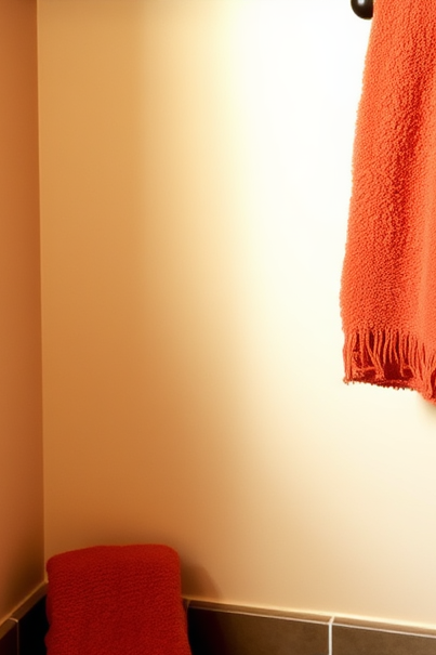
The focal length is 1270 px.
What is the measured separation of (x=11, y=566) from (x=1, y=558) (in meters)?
0.03

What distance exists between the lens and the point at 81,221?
1525 mm

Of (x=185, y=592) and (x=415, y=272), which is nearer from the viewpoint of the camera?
(x=415, y=272)

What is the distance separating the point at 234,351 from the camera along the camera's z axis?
1.50 metres

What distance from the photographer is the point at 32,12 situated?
148 cm

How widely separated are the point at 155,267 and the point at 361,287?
30 cm

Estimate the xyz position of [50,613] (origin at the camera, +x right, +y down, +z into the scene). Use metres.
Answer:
(-0.19, 0.32, 1.48)

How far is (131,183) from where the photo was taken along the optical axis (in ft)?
4.90

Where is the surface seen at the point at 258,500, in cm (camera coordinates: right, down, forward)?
(5, 20, 153)

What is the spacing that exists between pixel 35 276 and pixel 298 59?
0.41 m

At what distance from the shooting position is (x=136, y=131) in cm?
148

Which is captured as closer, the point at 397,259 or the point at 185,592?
the point at 397,259

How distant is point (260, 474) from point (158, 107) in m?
0.45

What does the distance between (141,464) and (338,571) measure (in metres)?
0.26

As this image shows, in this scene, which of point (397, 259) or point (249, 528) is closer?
point (397, 259)

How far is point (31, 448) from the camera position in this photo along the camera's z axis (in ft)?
5.17

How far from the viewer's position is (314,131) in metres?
1.41

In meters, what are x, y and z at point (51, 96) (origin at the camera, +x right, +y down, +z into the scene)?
(-0.20, -0.27, 1.50)

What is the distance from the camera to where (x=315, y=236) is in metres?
1.44

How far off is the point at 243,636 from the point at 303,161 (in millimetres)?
566

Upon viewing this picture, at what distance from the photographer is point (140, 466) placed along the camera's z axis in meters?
1.57
